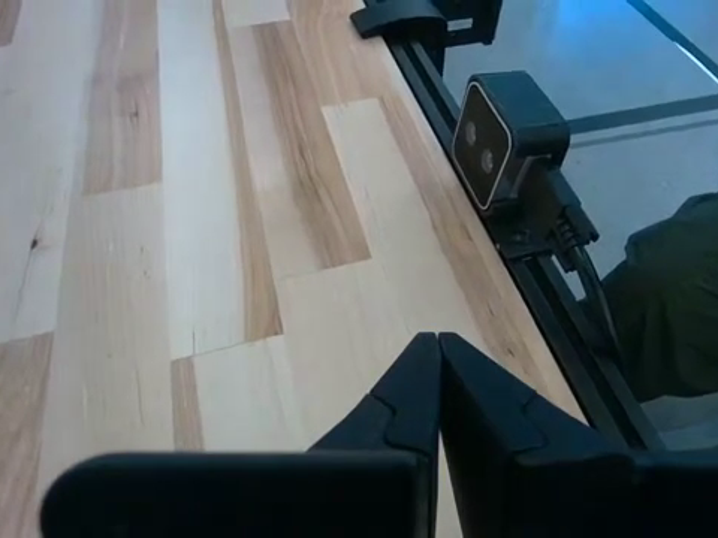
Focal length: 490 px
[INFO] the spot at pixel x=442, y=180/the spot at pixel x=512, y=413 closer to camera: The spot at pixel x=512, y=413
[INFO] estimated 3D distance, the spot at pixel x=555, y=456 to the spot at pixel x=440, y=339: 0.048 metres
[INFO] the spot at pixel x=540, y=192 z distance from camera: 0.183 metres
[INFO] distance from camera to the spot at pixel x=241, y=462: 0.036 metres
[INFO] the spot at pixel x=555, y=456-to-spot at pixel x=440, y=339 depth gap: 0.047 metres
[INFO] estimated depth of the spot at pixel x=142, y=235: 0.225 metres
